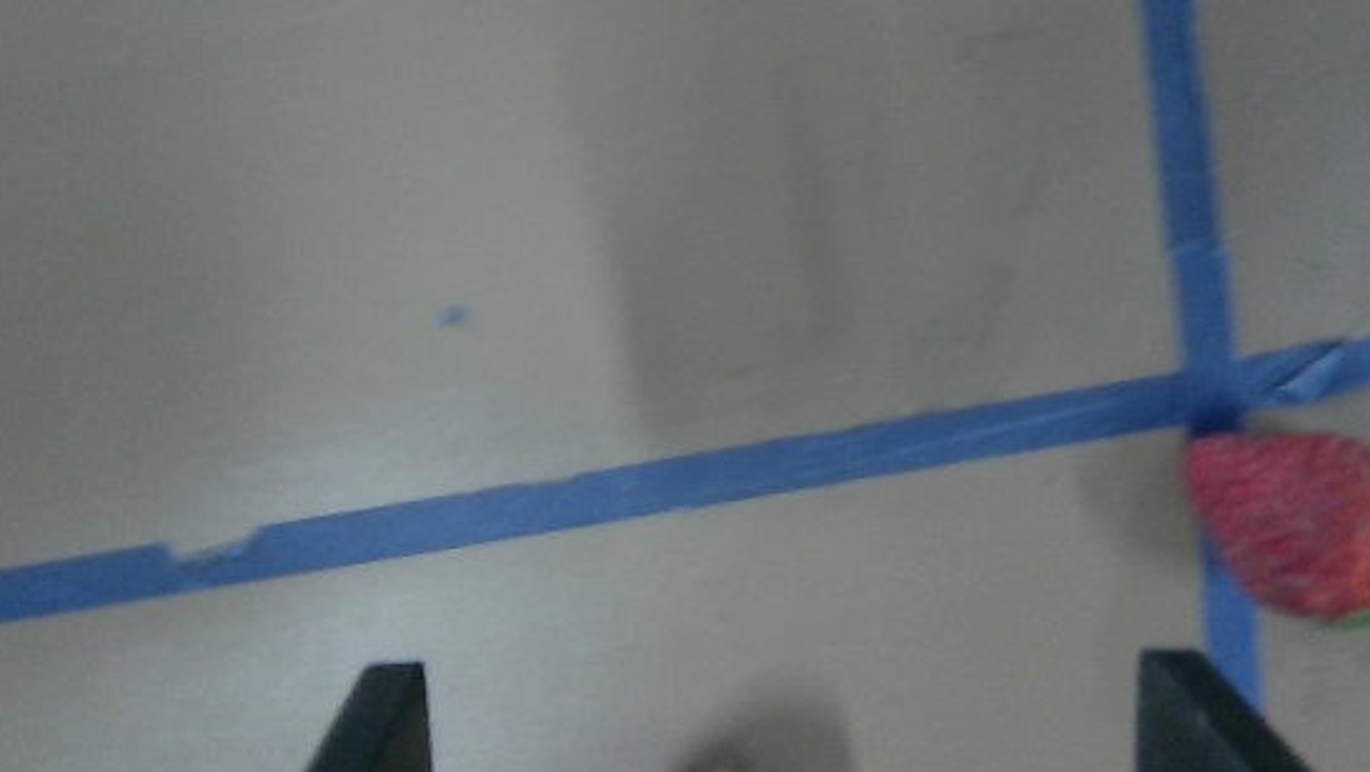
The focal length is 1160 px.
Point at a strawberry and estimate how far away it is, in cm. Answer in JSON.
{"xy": [1311, 517], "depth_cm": 18.8}
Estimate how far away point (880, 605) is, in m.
0.21
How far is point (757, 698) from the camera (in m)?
0.21
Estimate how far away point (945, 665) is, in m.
0.21
